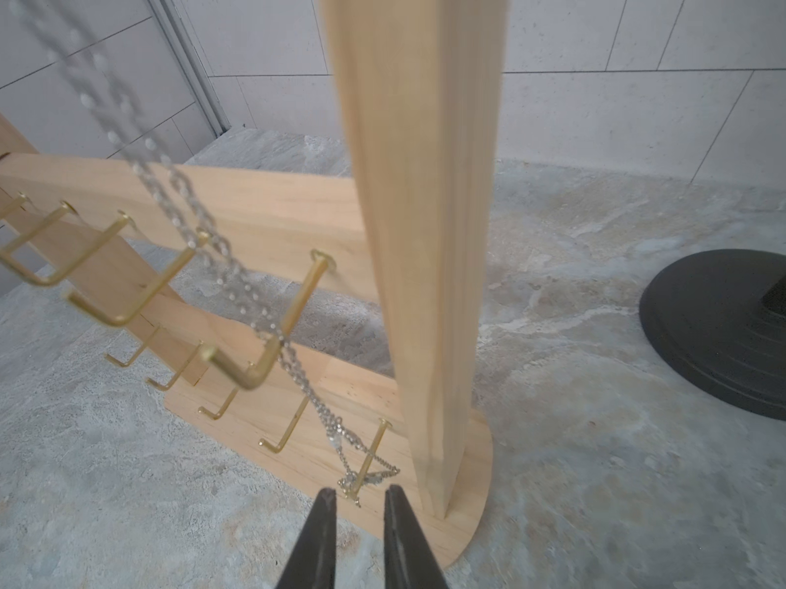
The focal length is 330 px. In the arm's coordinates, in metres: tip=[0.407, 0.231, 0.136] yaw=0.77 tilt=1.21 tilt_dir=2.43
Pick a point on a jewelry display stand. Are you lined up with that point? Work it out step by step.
Jewelry display stand: at (416, 255)
Where the gripper would land if lowered vertically: (407, 565)
Gap right in the image: about 0.024 m
Gap up in the image: about 0.012 m
Image right, in the arm's axes = (cos(yaw), sin(yaw)) = (cos(0.77), sin(0.77)) = (0.718, 0.696)
Image up, in the arm's axes = (-sin(yaw), cos(yaw)) = (-0.696, 0.718)
Move = gap right * image right + gap up * image up = 0.024 * (0.718, 0.696) + 0.012 * (-0.696, 0.718) = (0.009, 0.025) m
Goal = tip + move = (0.407, 0.231) + (0.009, 0.025) = (0.416, 0.256) m
Length of the move = sqrt(0.009^2 + 0.025^2) = 0.027 m
Lined up (within 0.02 m)? 0.027 >= 0.02, so no
